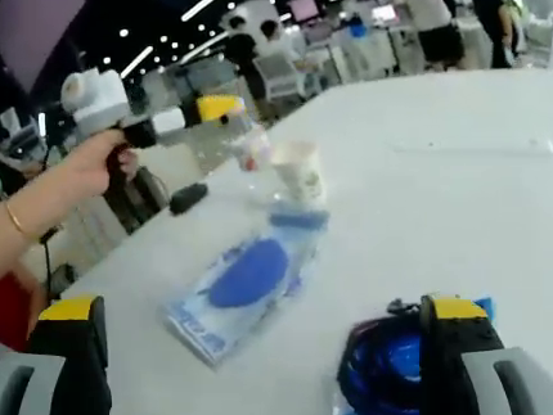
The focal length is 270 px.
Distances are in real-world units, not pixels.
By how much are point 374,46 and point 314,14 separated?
0.89m

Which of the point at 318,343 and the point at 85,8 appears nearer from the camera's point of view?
the point at 318,343

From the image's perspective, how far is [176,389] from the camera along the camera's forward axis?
210 millimetres

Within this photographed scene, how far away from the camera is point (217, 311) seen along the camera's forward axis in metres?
0.28

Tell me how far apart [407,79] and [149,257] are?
950 millimetres

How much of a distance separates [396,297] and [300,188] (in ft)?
0.68

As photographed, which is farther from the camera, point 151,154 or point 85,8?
point 151,154

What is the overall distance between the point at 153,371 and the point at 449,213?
14.69 inches

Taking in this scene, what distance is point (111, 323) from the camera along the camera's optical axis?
318 mm

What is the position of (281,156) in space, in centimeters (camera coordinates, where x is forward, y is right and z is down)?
(39.8, 0.7, -7.6)

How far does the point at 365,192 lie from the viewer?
1.241 ft

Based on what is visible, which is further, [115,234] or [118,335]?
[115,234]

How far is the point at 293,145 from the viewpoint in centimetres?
40.7

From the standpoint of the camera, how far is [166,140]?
0.26 m

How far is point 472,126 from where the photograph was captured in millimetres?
400

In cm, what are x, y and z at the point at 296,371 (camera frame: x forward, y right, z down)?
(20.0, 1.8, 13.9)

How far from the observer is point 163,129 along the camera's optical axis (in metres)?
0.25
